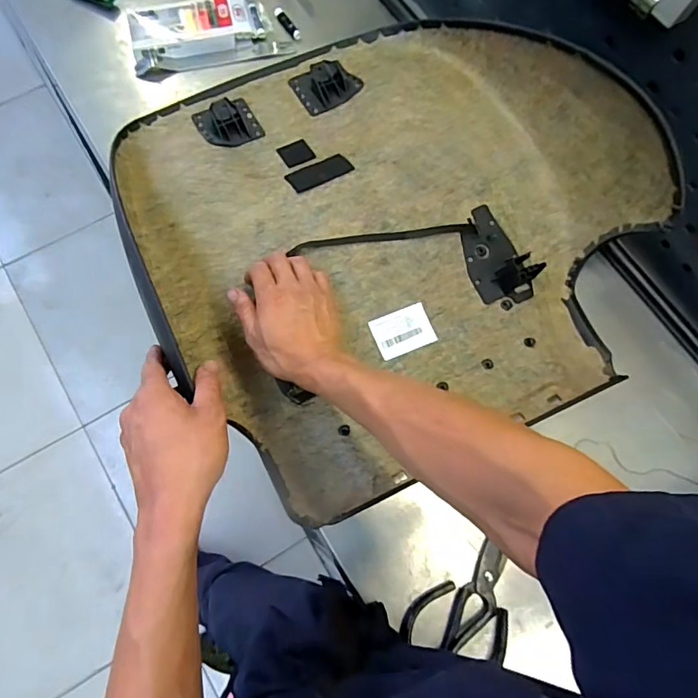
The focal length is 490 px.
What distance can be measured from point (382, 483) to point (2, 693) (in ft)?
4.335

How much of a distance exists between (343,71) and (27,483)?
1.277 metres

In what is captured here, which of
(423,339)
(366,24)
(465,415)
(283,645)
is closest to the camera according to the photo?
(465,415)

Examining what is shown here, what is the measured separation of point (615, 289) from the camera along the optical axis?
690mm

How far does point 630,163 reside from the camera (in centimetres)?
55.0

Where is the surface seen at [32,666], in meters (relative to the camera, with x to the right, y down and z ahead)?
(-0.831, 0.835, 1.154)

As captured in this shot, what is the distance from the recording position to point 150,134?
0.603 m

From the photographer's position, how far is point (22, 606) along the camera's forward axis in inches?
46.72

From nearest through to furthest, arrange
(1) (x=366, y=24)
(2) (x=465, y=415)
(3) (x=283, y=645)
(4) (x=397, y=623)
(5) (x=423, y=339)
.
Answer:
(2) (x=465, y=415)
(3) (x=283, y=645)
(4) (x=397, y=623)
(5) (x=423, y=339)
(1) (x=366, y=24)

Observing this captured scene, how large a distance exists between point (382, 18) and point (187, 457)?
0.706 metres

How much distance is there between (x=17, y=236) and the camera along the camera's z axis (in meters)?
1.355

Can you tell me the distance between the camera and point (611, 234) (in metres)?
0.597

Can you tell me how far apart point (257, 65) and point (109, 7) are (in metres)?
0.224

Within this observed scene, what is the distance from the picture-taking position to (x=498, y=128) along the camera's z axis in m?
0.639

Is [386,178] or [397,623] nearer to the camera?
[397,623]

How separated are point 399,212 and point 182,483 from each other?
1.366 feet

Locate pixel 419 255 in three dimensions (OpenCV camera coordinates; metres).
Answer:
(0.080, -0.110, 0.599)

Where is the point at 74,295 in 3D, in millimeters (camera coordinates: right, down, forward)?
(-822, -159, 1361)

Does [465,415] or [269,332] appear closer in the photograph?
[465,415]

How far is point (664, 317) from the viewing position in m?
0.675

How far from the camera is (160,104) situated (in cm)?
63.9

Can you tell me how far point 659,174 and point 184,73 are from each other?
59.2 centimetres

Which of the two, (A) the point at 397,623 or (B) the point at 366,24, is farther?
(B) the point at 366,24
